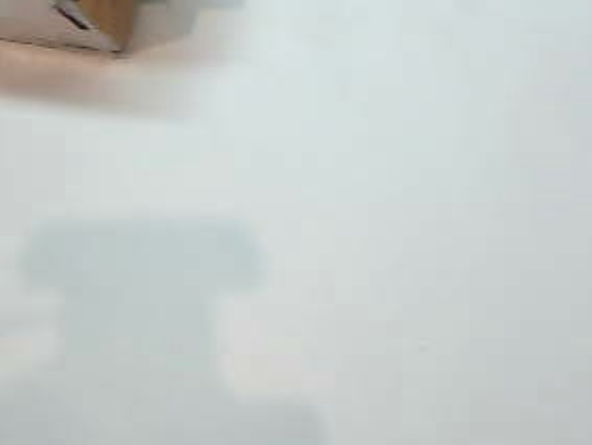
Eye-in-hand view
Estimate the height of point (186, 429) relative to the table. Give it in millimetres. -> Its height is 0 millimetres.
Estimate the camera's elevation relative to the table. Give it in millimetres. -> It's 322 millimetres up.
